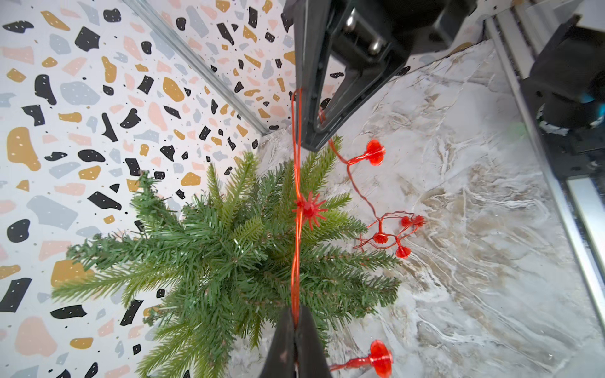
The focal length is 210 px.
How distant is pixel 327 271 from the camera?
0.23 m

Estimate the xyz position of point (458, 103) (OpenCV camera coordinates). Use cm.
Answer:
(34.8, -19.0, 46.2)

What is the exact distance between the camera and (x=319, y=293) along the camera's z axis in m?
0.22

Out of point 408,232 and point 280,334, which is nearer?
point 280,334

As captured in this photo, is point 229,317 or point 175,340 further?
point 175,340

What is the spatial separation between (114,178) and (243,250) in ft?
1.62

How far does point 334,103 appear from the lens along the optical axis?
0.495 feet

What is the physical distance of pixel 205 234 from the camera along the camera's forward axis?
205 mm

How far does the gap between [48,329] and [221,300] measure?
1.420 feet

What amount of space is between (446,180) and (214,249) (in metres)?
0.43

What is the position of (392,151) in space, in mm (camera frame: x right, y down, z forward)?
(221, -98, 503)

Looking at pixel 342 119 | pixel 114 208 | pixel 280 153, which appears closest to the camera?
pixel 342 119

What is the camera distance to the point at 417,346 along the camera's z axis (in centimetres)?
33.2

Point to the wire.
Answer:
(296, 249)

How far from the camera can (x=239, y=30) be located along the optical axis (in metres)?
0.61

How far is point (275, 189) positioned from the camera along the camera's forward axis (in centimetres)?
28.7

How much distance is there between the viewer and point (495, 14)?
49.7cm

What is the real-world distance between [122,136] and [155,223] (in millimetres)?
460
